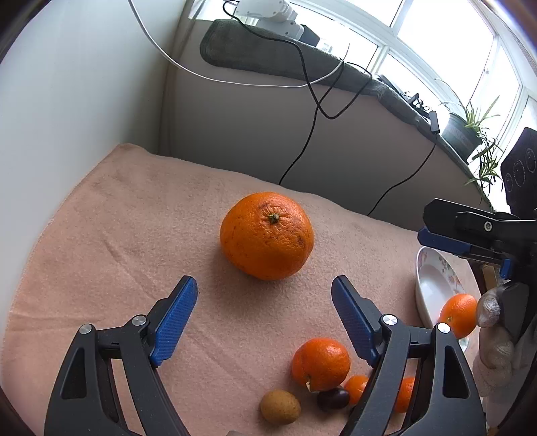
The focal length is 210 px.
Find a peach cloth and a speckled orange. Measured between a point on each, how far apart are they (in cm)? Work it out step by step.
Peach cloth: pixel (138, 224), depth ≈ 15.6 cm
Speckled orange: pixel (265, 232), depth ≈ 13.8 cm
Offset across the image ≈ 11.0 cm
Depth offset = 15.6 − 13.8 = 1.8 cm
Distance = √(offset across the image² + depth offset²) = √(11.0² + 1.8²) = 11.1 cm
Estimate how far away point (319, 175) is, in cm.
39.6
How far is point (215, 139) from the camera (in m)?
0.349
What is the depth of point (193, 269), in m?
0.150
